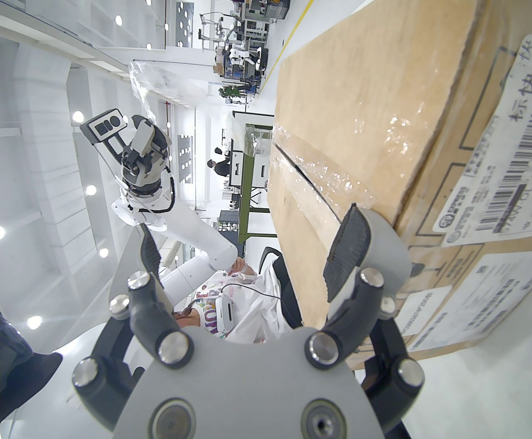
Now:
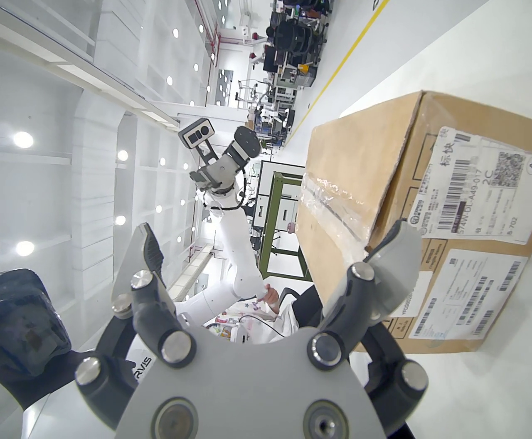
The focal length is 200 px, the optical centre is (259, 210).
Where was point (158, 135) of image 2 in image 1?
[114, 88]
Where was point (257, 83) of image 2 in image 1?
[223, 16]
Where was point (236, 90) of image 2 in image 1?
[199, 26]
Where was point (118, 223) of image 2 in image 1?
[89, 194]
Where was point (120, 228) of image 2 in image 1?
[93, 198]
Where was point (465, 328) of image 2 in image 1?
[471, 331]
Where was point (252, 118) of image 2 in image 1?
[221, 61]
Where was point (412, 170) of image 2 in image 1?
[461, 131]
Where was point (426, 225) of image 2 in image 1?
[462, 227]
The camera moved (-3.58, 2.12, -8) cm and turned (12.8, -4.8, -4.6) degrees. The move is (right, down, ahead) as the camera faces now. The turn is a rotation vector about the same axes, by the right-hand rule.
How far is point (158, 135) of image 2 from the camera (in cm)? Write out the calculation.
Same point in image 1: (114, 88)
Lens distortion: too large to triangulate
Depth by eye ≈ 594.1 cm
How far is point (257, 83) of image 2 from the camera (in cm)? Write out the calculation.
Same point in image 1: (223, 16)
Lens distortion: too large to triangulate
Depth by eye ≈ 605.1 cm
